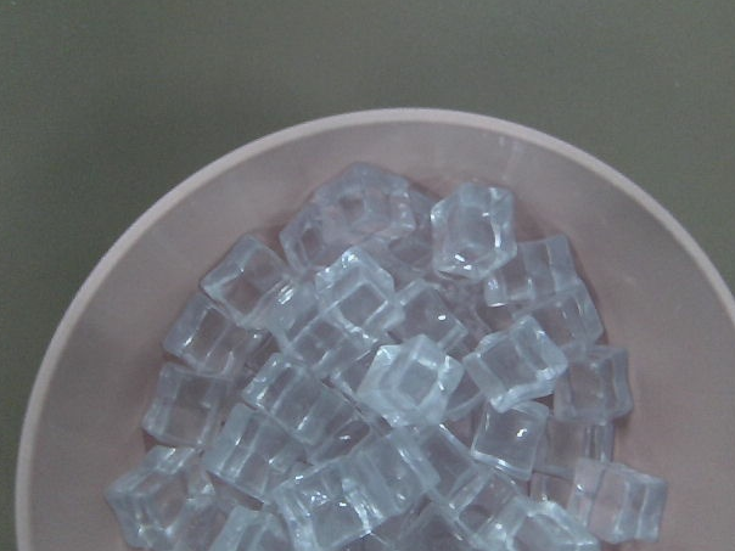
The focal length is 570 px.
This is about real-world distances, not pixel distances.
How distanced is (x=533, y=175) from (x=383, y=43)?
0.10m

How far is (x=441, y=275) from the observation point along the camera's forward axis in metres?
0.20

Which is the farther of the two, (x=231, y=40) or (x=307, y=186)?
(x=231, y=40)

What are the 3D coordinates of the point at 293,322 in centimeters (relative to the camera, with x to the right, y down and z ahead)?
(-2.6, 1.7, 20.3)

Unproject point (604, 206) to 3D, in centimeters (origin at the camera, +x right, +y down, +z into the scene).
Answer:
(7.8, -2.3, 18.7)

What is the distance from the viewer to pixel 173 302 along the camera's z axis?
0.638 feet

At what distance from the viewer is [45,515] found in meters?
0.15

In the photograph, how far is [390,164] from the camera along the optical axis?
190 millimetres

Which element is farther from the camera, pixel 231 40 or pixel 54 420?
pixel 231 40

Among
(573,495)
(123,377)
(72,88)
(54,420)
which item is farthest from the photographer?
(72,88)

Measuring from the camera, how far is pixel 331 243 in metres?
0.20

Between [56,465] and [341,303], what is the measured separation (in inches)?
3.88

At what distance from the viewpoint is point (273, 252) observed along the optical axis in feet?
0.66

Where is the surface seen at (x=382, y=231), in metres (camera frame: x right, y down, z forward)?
(0.005, -0.015, 0.197)

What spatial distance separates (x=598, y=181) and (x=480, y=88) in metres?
0.09

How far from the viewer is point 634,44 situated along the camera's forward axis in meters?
0.26

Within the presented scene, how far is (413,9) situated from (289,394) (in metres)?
0.17

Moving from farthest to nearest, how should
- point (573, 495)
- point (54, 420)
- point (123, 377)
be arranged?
point (573, 495)
point (123, 377)
point (54, 420)

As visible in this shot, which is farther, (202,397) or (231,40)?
(231,40)

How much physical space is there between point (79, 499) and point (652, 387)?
7.60 inches

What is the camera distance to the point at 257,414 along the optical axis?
7.92 inches

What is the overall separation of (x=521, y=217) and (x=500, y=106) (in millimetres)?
73

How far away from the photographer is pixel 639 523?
19.4cm
